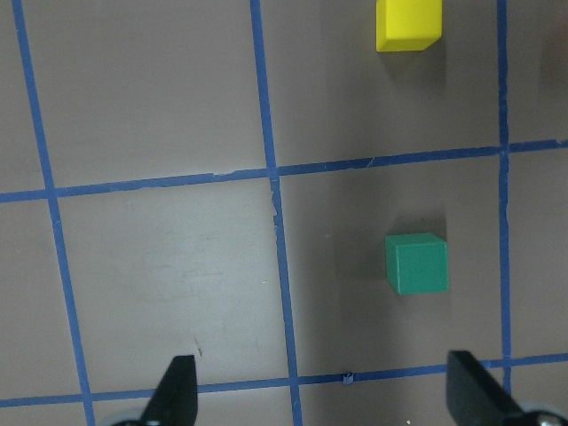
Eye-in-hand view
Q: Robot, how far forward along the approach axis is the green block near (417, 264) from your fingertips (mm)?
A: 237mm
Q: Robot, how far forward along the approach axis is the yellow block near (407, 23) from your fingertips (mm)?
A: 229mm
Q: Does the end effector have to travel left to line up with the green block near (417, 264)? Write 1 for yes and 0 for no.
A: 0
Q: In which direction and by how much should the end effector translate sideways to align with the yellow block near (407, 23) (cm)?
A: 9.3cm to the right
